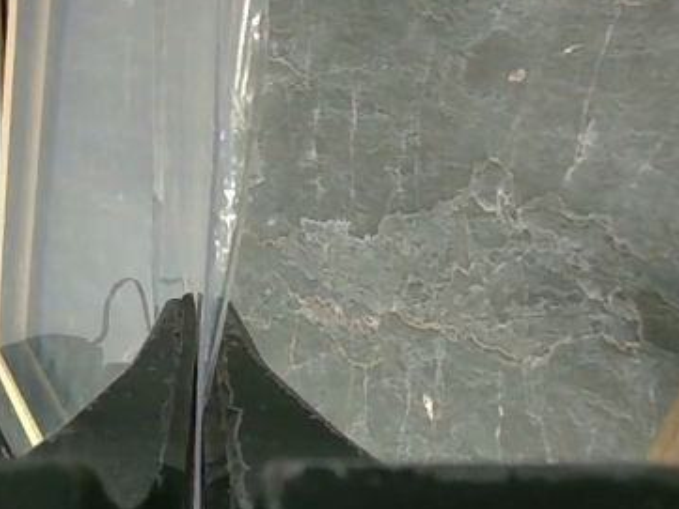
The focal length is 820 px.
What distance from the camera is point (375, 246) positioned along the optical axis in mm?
198

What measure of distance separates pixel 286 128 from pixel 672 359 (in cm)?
11.5

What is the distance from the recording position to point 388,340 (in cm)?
19.7

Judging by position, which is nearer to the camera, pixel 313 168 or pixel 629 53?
pixel 629 53

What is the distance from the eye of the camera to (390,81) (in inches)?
7.39

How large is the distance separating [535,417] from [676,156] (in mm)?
57

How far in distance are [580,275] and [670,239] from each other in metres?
0.02

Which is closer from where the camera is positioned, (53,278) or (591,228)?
(591,228)

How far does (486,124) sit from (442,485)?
14.1 centimetres

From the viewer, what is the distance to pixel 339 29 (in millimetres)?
200

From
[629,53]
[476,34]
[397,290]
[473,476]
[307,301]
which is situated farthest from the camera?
[307,301]

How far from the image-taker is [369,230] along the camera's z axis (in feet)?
0.65

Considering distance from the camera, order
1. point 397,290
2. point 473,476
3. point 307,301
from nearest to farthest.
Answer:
point 473,476 → point 397,290 → point 307,301

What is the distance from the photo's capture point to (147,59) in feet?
0.96

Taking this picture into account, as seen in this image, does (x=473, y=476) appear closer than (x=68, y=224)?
Yes

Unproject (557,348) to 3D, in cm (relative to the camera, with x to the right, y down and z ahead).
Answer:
(4.0, 1.7, 16.1)

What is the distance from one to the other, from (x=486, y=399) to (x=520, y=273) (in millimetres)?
29

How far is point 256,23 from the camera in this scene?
23.4 centimetres

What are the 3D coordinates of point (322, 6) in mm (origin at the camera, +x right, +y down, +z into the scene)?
(-5, -63, 204)

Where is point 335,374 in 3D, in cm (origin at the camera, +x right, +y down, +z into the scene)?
(-0.2, 3.1, 21.4)

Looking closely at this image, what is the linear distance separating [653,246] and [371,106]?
7.5 centimetres

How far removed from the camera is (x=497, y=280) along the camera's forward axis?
170 millimetres

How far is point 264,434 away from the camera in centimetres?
8.4
